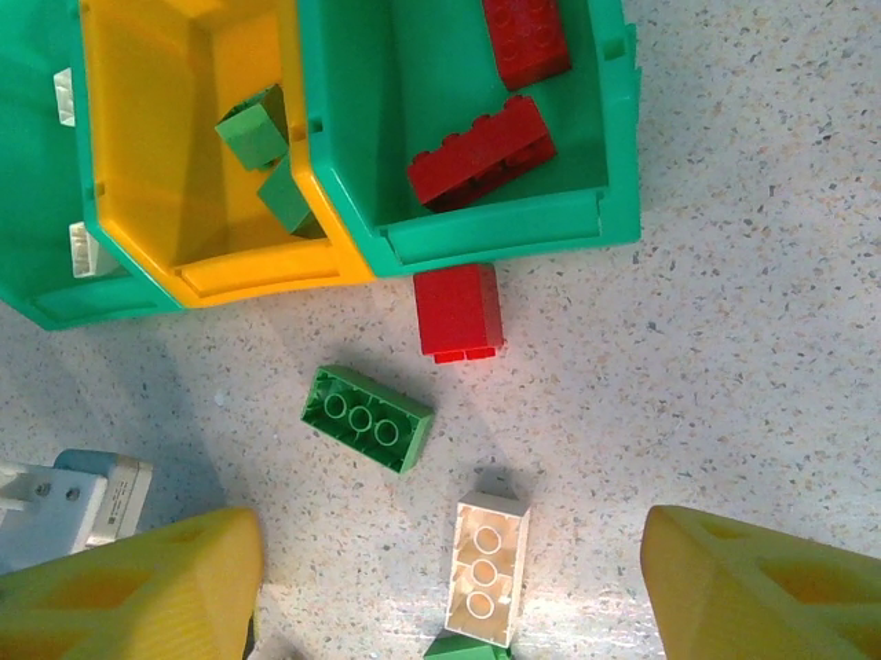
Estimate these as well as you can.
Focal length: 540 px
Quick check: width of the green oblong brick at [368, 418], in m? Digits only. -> 0.035
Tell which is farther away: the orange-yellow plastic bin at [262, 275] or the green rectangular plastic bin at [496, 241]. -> orange-yellow plastic bin
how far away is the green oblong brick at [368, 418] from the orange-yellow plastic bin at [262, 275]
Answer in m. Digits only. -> 0.092
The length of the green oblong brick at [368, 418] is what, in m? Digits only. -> 0.068
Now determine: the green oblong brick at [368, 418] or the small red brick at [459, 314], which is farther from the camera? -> green oblong brick
